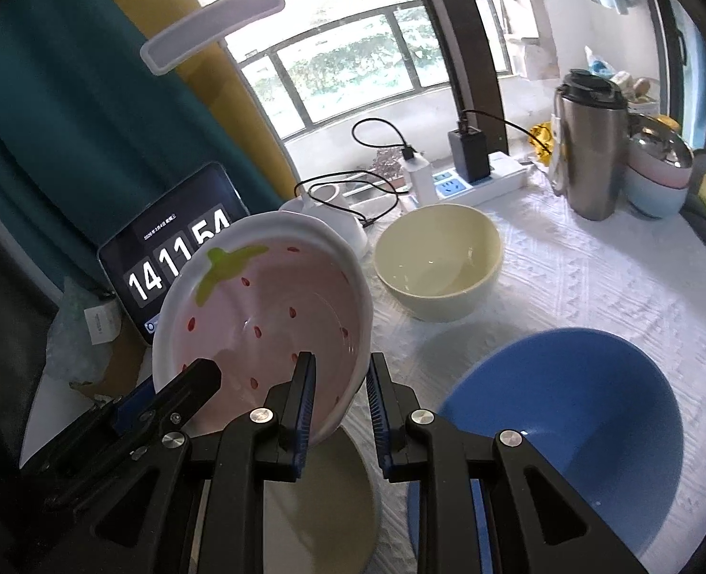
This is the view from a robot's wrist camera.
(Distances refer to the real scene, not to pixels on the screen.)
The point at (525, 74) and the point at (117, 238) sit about 233.2 centimeters from each other.
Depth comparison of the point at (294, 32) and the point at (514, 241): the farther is the point at (294, 32).
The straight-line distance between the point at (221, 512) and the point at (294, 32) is 197.6 centimeters.
